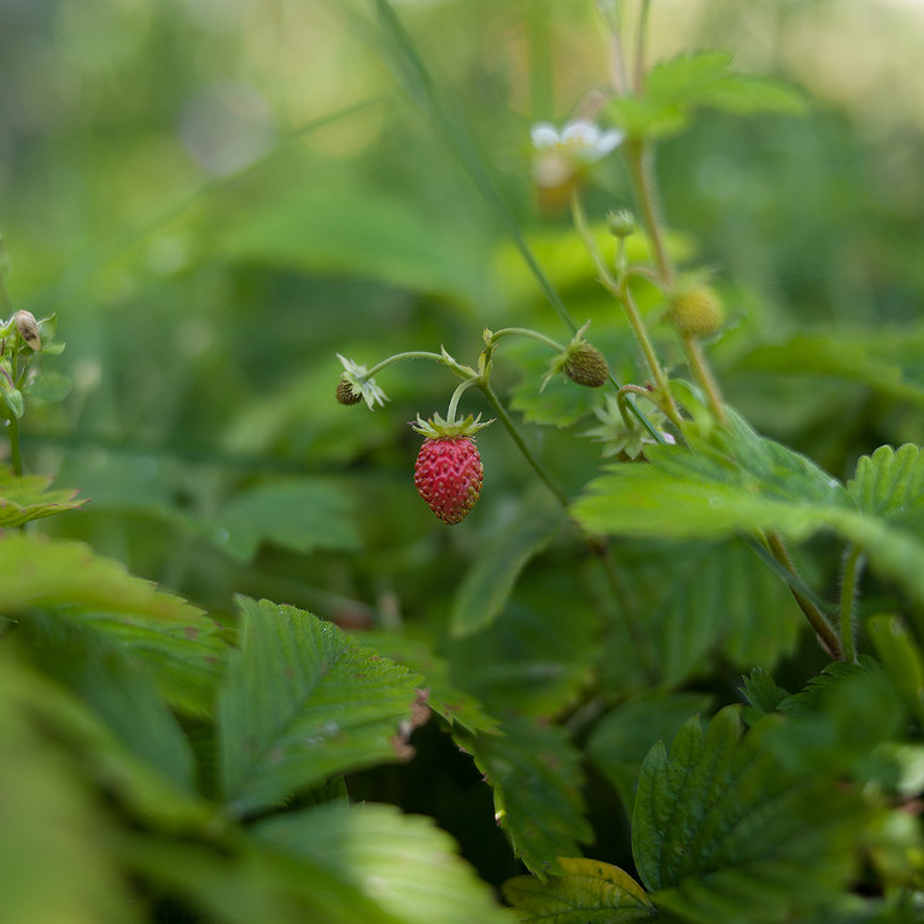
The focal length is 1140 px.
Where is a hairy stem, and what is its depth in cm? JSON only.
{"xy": [626, 609], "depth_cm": 17.6}
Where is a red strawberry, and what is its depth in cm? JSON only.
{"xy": [449, 467], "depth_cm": 15.3}
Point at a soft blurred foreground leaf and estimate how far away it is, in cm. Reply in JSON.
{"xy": [922, 539], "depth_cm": 12.3}
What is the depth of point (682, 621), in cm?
18.1
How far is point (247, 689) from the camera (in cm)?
12.5
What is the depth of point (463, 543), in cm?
22.2
